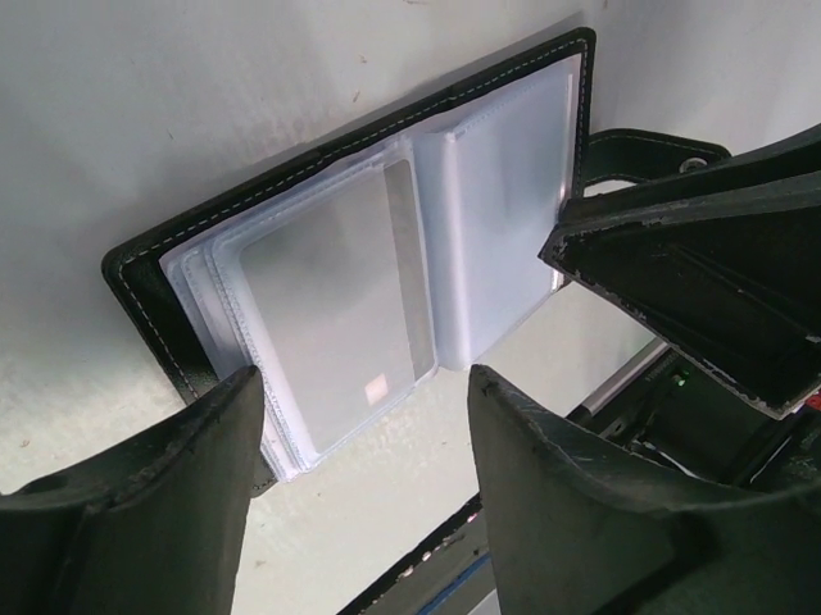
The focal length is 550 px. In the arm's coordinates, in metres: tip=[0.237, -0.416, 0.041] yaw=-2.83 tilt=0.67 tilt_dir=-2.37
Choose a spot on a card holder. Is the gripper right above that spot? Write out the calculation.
Card holder: at (323, 291)
Going straight down, the gripper lands at: (326, 340)
Offset right in the picture ≈ 0.001 m
Offset up in the picture ≈ 0.016 m
Picture right, in the arm's axes = (cos(yaw), sin(yaw)) = (cos(-2.83), sin(-2.83)) = (-0.952, -0.307)
Picture up, in the arm's axes = (-sin(yaw), cos(yaw)) = (0.307, -0.952)
Move = offset right · picture right + offset up · picture up = 0.001 · (-0.952, -0.307) + 0.016 · (0.307, -0.952) = (0.004, -0.016) m
Target = tip + move = (0.237, -0.416) + (0.004, -0.016) = (0.241, -0.432) m
Length of the move = √(0.004² + (-0.016)²) = 0.016 m
Lined up (within 0.02 m)? 0.016 < 0.02, so yes
